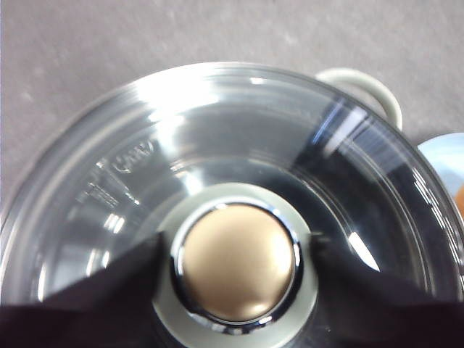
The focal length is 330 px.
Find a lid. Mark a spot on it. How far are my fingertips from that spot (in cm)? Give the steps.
Where the fingertips would meet: pixel (237, 240), depth ≈ 13.3 cm
Lid: pixel (184, 130), depth ≈ 20.3 cm
Ahead = object depth - fingertip depth = 20.3 - 13.3 = 7.0 cm
Right of the fingertips ≈ -3.3 cm
Down from the fingertips ≈ -5.4 cm
Distance = √(ahead² + right² + down²) = √(7.0² + (-3.3)² + (-5.4)²) = 9.4 cm
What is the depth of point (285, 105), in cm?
20.2
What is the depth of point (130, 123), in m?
0.192
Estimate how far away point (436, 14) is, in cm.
40.3
